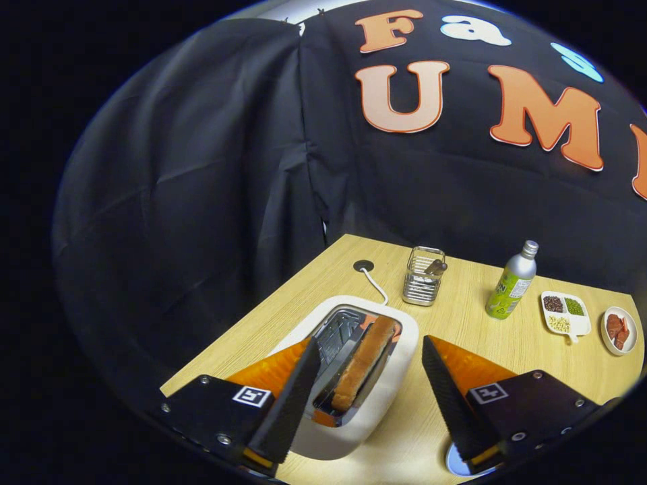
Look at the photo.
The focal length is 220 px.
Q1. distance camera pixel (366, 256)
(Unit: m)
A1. 0.623 meters

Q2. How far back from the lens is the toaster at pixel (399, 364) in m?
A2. 0.158 meters

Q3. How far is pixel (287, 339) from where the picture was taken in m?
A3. 0.206 meters

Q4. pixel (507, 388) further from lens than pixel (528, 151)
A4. No

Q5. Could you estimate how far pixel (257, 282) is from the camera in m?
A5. 0.855 meters

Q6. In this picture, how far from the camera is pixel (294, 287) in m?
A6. 0.544 meters

